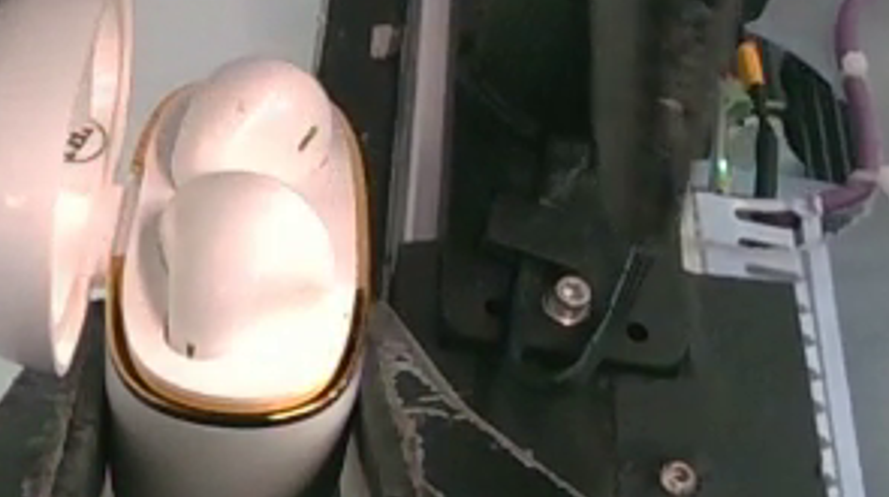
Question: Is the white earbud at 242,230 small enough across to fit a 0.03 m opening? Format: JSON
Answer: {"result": true}

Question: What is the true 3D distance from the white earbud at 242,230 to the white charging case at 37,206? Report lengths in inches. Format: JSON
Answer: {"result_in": 0.7}

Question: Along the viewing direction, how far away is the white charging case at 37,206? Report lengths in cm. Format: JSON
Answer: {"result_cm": 10.2}

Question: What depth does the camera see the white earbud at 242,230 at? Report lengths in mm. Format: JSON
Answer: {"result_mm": 110}

